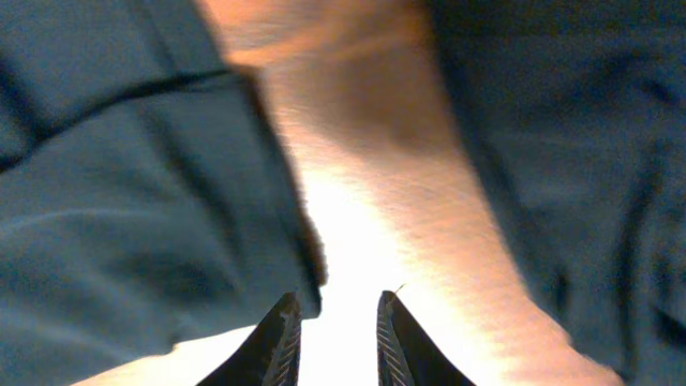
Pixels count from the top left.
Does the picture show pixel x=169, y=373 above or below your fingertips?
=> Below.
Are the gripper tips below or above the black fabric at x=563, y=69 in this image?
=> Below.
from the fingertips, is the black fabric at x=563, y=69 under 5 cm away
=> Nope.
